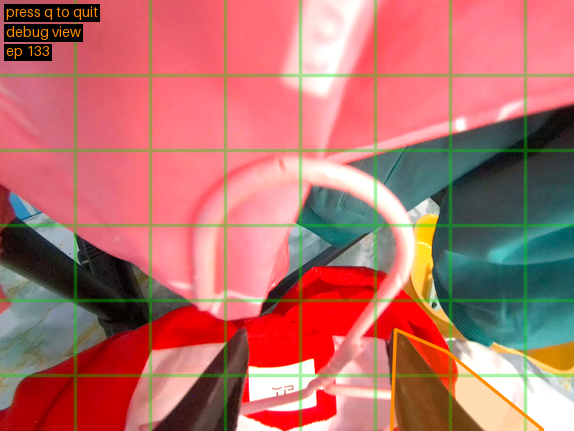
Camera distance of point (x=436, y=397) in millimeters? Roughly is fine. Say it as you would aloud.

Sixty-two millimetres

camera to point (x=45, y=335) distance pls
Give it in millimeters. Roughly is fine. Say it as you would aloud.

Three hundred millimetres

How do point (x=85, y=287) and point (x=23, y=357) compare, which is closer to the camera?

Point (x=85, y=287)

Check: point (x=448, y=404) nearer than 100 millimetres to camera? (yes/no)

Yes

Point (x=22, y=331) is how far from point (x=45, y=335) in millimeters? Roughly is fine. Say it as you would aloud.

Twenty-three millimetres

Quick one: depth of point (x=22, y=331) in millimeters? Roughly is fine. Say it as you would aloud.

Three hundred millimetres

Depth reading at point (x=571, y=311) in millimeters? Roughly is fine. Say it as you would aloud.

One hundred twenty-two millimetres

